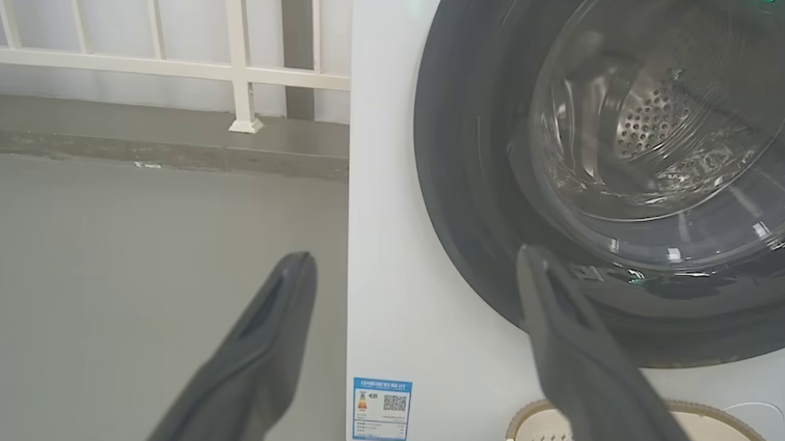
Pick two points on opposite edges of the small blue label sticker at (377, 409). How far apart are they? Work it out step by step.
Real size ≈ 6.2 cm
Opposite edges: (353, 408), (409, 412)
Size in pixels = √((409 − 353)² + (412 − 408)²) = 56 px
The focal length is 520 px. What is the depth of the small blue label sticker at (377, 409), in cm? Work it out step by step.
Distance = focal length × real size / size in pixels = 520 × 6.2 / 56 = 57.6 cm
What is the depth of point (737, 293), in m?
0.482
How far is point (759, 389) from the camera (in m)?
0.574
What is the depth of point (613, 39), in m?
0.436
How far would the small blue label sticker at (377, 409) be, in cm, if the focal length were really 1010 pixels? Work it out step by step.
Distance = focal length × real size / size in pixels = 1010 × 6.2 / 56 = 111.8 cm
